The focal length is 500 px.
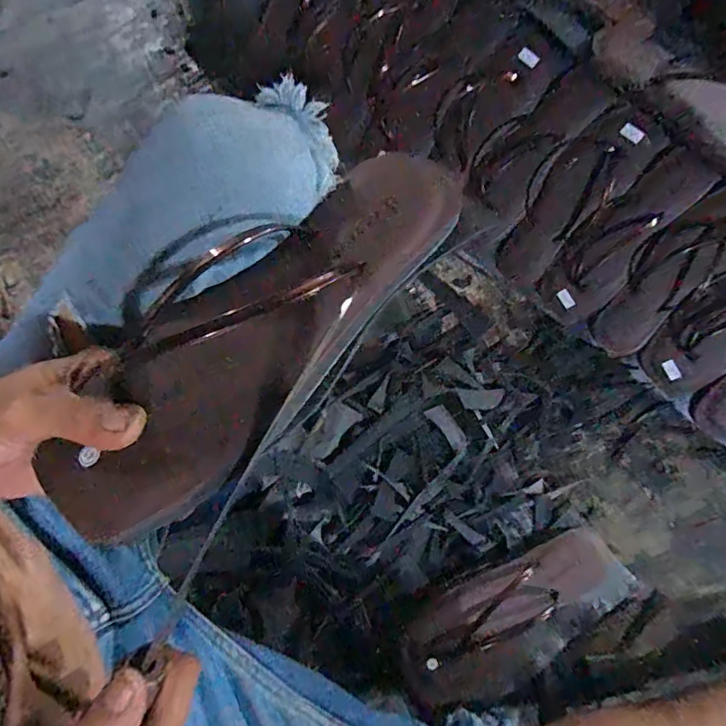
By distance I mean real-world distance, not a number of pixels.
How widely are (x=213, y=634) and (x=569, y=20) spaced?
744 millimetres

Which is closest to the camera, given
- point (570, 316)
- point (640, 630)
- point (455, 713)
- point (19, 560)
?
point (19, 560)

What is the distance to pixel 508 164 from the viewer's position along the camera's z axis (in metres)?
0.661

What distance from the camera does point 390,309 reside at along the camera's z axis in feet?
2.234

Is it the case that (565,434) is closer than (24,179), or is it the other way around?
(565,434)

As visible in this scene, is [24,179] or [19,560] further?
[24,179]

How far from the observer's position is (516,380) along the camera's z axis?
0.648 metres

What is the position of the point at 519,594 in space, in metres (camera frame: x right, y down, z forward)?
(0.177, 0.261, 0.559)

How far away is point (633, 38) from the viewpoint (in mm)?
567

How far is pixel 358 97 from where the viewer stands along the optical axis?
68.6 cm

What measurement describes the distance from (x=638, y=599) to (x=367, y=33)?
2.544 feet

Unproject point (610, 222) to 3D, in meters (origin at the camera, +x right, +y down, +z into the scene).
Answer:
(0.312, -0.177, 0.626)

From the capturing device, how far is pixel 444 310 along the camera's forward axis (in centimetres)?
68.5

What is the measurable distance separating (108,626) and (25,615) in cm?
5.6

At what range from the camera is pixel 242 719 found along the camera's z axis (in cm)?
38.8

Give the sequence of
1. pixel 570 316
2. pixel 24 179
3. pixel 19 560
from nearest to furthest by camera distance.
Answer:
1. pixel 19 560
2. pixel 570 316
3. pixel 24 179

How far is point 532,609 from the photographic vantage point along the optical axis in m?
0.551

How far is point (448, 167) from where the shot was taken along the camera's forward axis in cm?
69.2

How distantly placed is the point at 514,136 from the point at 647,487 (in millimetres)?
477

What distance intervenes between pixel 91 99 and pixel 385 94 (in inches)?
18.98

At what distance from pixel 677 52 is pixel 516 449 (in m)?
0.486

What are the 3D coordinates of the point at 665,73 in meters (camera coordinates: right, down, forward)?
(0.344, -0.330, 0.565)

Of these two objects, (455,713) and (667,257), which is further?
(667,257)
